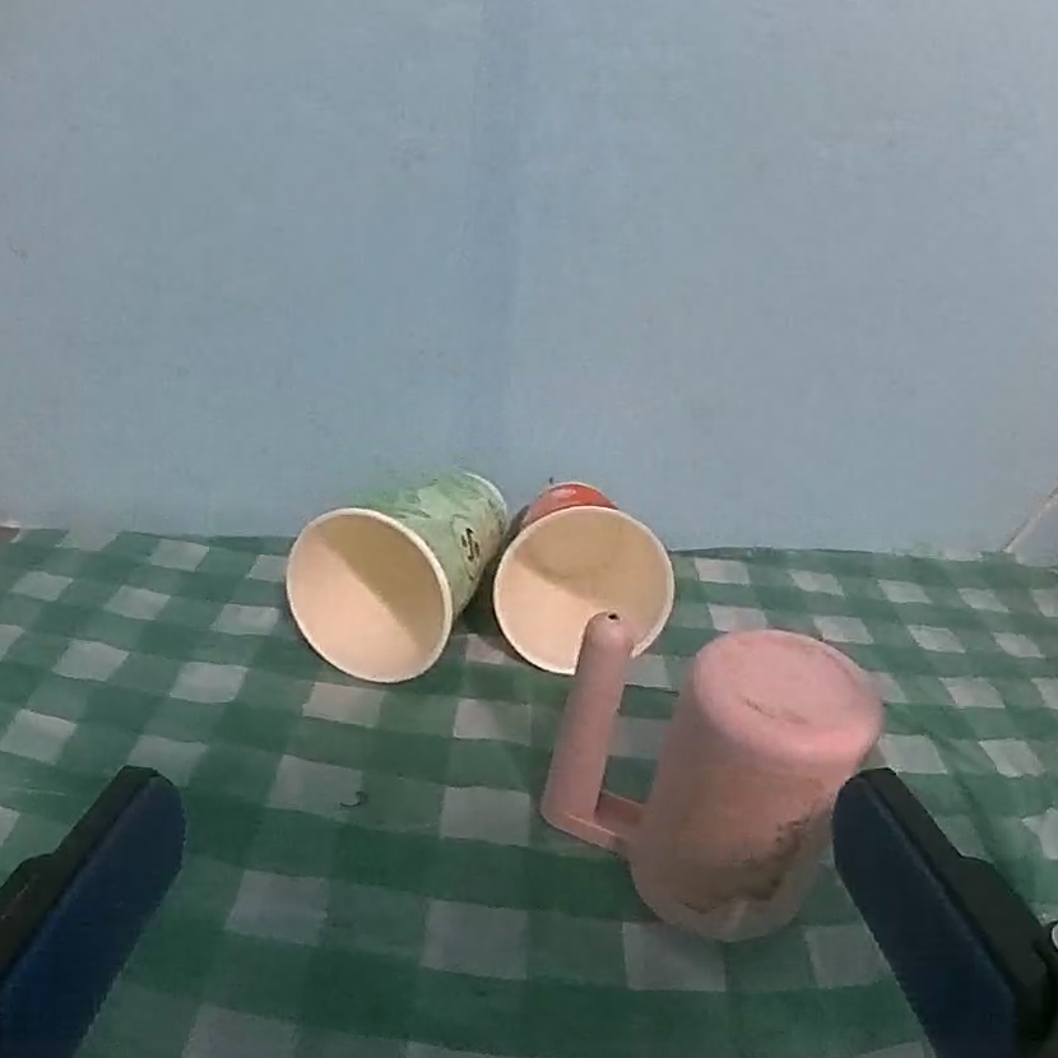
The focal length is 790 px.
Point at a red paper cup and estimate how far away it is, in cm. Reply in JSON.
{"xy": [580, 584], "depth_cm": 43.8}
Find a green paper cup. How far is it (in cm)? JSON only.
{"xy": [389, 584], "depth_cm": 40.9}
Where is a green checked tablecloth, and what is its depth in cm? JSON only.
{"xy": [281, 960], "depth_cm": 23.1}
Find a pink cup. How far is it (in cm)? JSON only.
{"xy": [746, 788], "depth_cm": 22.3}
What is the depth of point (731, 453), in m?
0.50
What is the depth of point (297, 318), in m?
0.44
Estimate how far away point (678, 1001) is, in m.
0.23
